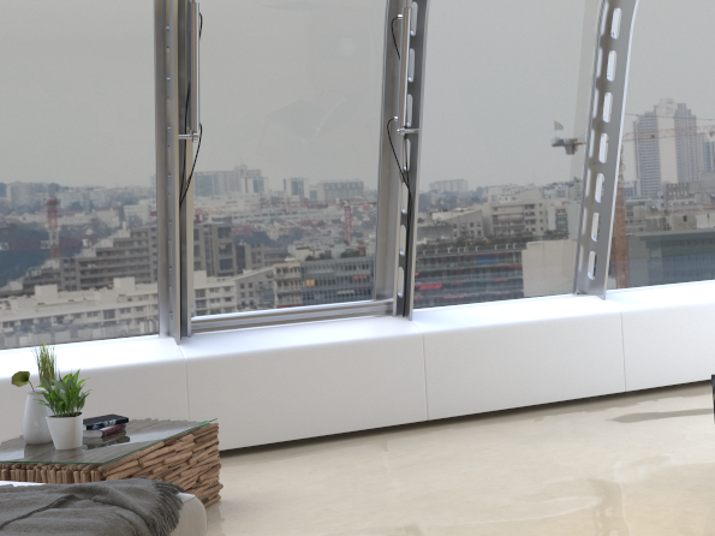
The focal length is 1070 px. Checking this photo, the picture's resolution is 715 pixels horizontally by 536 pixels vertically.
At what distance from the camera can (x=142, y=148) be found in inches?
259

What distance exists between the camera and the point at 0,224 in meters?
6.45

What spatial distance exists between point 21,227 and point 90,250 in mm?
423

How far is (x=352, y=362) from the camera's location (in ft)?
22.5

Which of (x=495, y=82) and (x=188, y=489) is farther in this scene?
(x=495, y=82)

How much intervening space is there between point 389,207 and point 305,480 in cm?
205

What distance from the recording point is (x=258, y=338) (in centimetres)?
683

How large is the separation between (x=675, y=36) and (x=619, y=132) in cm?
94

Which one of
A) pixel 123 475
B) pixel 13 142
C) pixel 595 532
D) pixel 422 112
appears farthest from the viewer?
pixel 422 112

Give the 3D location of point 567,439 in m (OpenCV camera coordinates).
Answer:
(1.27, 1.03, 6.40)

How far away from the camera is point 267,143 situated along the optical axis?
269 inches

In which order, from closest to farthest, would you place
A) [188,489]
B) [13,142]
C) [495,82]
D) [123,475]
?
[123,475] → [188,489] → [13,142] → [495,82]

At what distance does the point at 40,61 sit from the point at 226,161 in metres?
1.24

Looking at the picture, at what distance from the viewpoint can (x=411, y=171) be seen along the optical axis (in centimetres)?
696

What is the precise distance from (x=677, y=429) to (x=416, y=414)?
1672 millimetres

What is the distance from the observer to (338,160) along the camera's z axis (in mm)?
7018

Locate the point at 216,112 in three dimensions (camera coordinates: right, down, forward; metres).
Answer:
(-0.87, -0.96, 6.66)

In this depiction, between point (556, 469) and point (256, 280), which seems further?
point (256, 280)

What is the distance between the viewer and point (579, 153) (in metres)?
7.62

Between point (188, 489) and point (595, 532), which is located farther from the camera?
point (188, 489)

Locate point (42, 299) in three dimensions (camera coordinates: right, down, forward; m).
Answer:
(-1.90, 0.19, 6.67)

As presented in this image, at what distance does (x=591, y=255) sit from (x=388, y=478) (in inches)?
113

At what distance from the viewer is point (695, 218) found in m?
8.14
